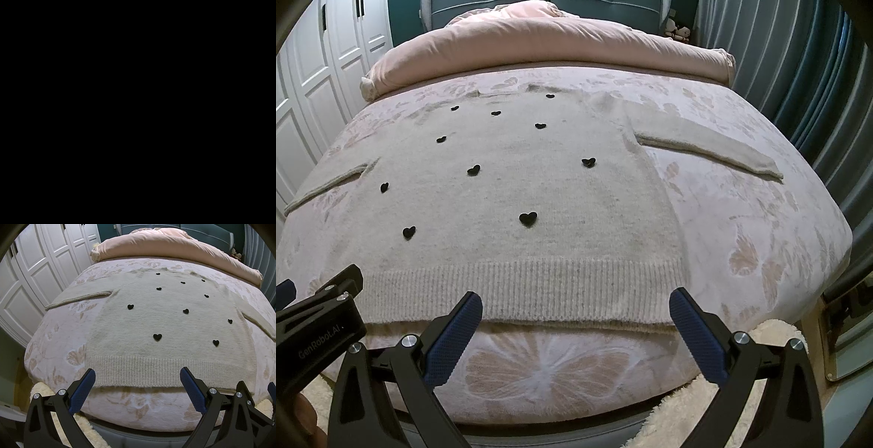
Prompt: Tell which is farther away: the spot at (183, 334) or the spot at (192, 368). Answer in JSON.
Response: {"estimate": "spot at (183, 334)"}

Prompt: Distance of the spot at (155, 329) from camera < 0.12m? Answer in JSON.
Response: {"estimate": false}

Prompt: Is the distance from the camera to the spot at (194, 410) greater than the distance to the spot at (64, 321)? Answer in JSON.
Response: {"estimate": false}

